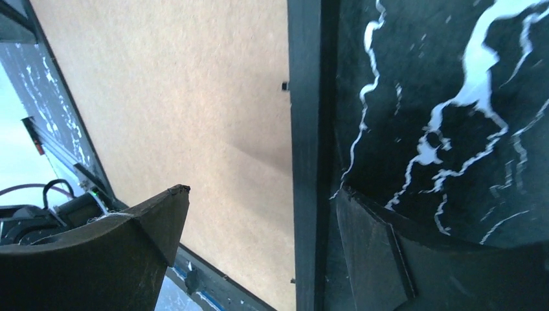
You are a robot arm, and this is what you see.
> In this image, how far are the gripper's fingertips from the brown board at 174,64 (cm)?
10.0 cm
